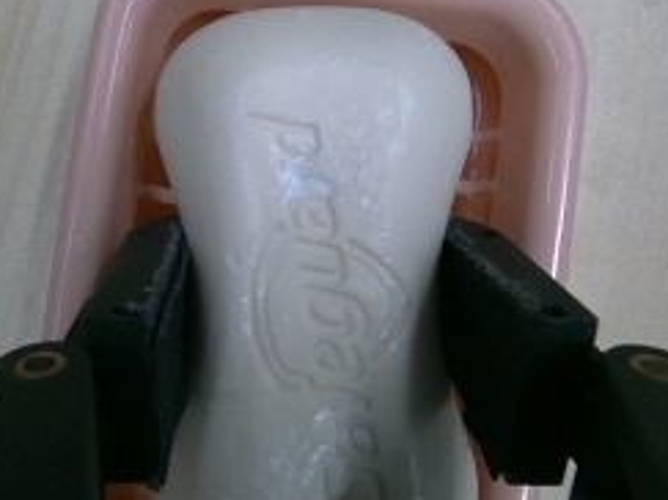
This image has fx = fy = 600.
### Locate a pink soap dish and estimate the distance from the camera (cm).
(103, 127), 10 cm

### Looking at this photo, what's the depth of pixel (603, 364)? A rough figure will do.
7 cm

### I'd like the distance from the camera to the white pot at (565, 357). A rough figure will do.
This photo doesn't show any white pot.

